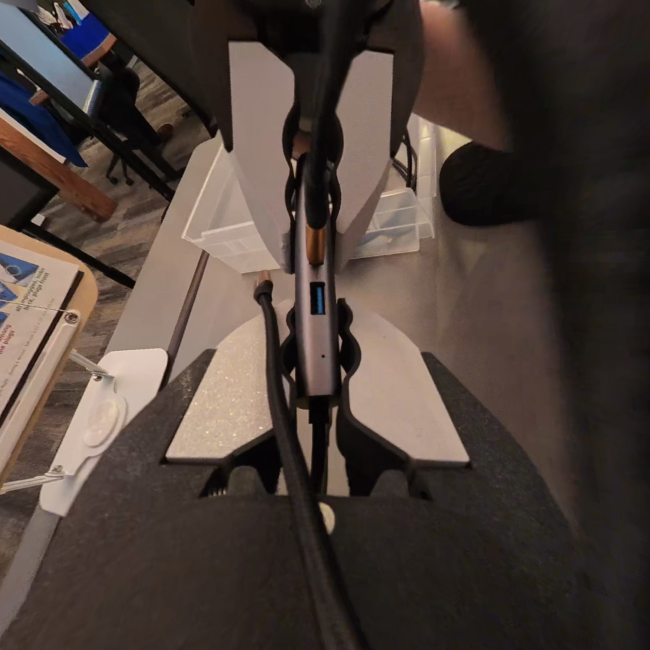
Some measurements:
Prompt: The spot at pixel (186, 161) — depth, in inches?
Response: About 95.0 in.

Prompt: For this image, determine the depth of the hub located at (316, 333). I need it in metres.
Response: About 0.095 m.

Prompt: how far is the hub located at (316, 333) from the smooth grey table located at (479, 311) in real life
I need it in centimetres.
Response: About 24.2 cm.

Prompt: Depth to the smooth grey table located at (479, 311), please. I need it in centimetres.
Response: About 28.1 cm.

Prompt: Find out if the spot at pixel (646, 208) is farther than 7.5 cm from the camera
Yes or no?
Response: Yes.

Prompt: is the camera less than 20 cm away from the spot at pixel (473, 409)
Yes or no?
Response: Yes.

